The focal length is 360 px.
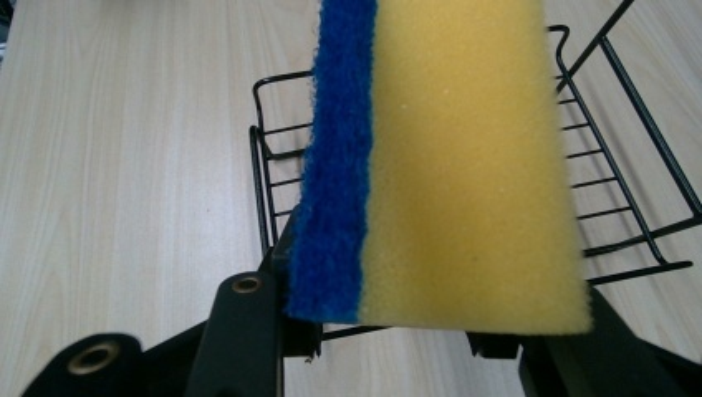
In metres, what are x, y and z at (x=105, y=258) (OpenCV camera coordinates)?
(-0.161, 0.040, 0.234)

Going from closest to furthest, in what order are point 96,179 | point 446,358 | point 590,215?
point 446,358, point 590,215, point 96,179

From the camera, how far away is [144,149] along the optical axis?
0.262 m

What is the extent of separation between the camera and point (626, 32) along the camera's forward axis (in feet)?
0.893

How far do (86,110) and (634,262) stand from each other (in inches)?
15.58

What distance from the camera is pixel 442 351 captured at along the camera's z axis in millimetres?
203

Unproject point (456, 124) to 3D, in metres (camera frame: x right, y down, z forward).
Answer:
(0.018, -0.013, 0.063)

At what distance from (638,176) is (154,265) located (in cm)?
31.8

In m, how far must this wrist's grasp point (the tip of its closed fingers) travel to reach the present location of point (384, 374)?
0.129

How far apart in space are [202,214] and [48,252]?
0.345ft

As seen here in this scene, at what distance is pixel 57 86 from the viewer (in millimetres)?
289

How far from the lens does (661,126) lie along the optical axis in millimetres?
243

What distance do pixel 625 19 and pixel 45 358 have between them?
464 millimetres

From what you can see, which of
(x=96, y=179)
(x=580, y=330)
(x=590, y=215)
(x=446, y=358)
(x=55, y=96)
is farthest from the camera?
(x=55, y=96)

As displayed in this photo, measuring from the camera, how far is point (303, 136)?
0.845 ft

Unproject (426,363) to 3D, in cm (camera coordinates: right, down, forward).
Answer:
(4.3, 9.3, 20.1)

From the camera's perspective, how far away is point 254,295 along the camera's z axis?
0.239ft

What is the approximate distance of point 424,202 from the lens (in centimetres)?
6.1

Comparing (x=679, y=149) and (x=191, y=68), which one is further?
(x=191, y=68)

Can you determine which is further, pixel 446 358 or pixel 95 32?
pixel 95 32

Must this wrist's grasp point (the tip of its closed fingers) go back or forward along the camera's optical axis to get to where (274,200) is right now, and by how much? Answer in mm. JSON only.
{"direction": "forward", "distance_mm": 128}

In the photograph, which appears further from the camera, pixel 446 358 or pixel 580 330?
pixel 446 358

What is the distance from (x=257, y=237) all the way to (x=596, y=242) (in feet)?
0.694

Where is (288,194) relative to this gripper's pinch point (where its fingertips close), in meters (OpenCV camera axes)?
(-0.050, -0.009, 0.130)

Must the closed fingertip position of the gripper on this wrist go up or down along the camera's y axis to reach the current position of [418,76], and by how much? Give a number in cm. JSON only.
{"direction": "up", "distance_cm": 2.8}

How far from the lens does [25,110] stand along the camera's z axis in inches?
11.10

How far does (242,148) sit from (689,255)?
0.290 meters
